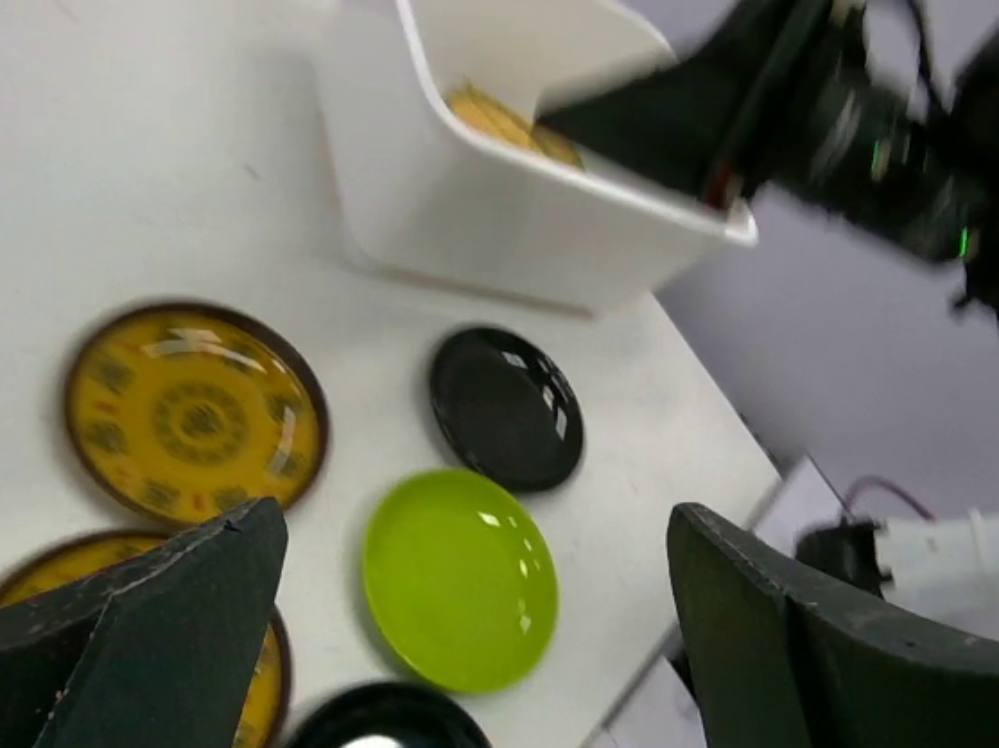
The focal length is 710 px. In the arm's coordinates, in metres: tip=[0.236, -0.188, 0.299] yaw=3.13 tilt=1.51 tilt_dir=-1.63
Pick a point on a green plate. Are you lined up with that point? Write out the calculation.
Green plate: at (461, 587)
Where the gripper would land if lowered vertically: (162, 742)
Error right in the image ≈ 0.161 m
Error up in the image ≈ 0.117 m
Image right, in the arm's axes = (cos(yaw), sin(yaw)) = (cos(3.13), sin(3.13)) = (-1.000, 0.012)
Image up, in the arm's axes = (-sin(yaw), cos(yaw)) = (-0.012, -1.000)
Move = error right × image right + error up × image up = 0.161 × (-1.000, 0.012) + 0.117 × (-0.012, -1.000) = (-0.162, -0.115) m
Target = tip + move = (0.236, -0.188) + (-0.162, -0.115) = (0.074, -0.303) m
Length of the move = √((-0.162)² + (-0.115)²) = 0.199 m
Lined up (within 0.02 m)? 0.199 ≥ 0.02, so no
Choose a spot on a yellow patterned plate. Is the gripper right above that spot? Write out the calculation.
Yellow patterned plate: at (194, 411)
Where the gripper would land if lowered vertically: (162, 742)
Error right in the image ≈ -0.031 m, after correcting for the viewing angle (in raw pixels, the point is right of the landing spot)
Error up in the image ≈ 0.180 m
Image right, in the arm's axes = (cos(yaw), sin(yaw)) = (cos(3.13), sin(3.13)) = (-1.000, 0.012)
Image up, in the arm's axes = (-sin(yaw), cos(yaw)) = (-0.012, -1.000)
Move = error right × image right + error up × image up = -0.031 × (-1.000, 0.012) + 0.180 × (-0.012, -1.000) = (0.029, -0.180) m
Target = tip + move = (0.236, -0.188) + (0.029, -0.180) = (0.265, -0.368) m
Length of the move = √(0.029² + (-0.180)²) = 0.182 m
Lined up (within 0.02 m)? 0.182 ≥ 0.02, so no
